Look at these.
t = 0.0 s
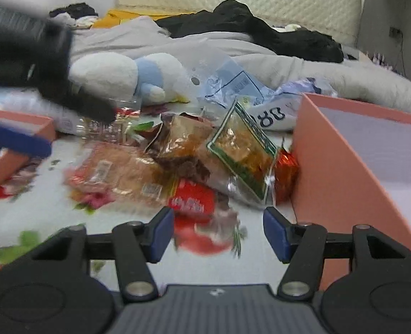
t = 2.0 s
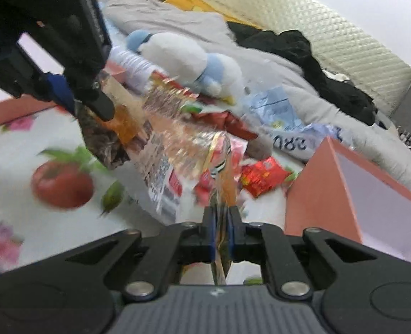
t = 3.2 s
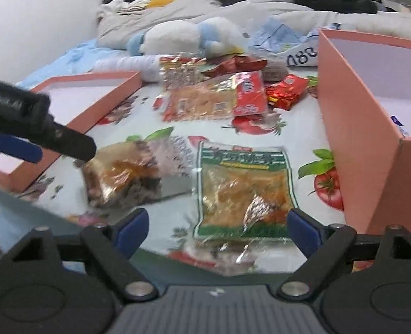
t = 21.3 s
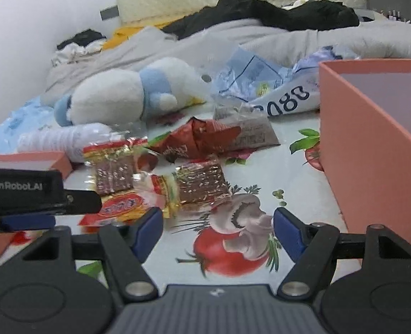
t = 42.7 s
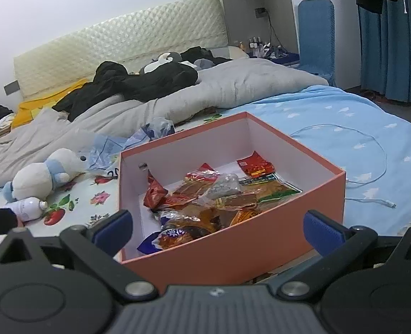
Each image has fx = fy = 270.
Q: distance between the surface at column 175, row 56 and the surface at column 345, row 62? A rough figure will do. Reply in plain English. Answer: Around 149 centimeters.
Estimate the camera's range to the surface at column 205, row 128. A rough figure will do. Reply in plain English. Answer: 59 centimeters or so.
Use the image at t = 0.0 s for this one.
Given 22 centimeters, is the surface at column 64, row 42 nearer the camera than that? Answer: yes
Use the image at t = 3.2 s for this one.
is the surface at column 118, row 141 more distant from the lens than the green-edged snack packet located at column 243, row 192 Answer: yes
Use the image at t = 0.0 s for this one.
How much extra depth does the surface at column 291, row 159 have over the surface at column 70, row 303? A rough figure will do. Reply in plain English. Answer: The surface at column 291, row 159 is 25 centimeters farther back.
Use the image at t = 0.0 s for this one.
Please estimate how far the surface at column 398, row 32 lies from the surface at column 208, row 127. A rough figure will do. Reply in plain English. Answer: roughly 210 centimeters
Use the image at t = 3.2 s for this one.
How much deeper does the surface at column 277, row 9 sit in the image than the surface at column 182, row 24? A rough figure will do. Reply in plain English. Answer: The gap is 16 centimeters.
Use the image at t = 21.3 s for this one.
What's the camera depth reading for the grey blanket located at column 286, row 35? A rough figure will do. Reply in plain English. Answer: Maybe 55 centimeters.
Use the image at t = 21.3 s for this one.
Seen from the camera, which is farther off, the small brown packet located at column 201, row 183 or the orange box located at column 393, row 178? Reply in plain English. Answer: Looks like the small brown packet.
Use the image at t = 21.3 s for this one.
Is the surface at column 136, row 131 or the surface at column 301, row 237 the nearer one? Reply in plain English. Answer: Pretty sure it's the surface at column 301, row 237.
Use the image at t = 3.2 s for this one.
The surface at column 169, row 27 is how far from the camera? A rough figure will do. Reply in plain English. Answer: Maybe 52 centimeters.
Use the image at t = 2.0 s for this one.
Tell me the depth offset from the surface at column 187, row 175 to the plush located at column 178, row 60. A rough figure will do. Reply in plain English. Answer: 11 centimeters more distance.
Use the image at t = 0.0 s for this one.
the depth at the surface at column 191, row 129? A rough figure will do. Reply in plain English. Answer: I'd say 32 centimeters.
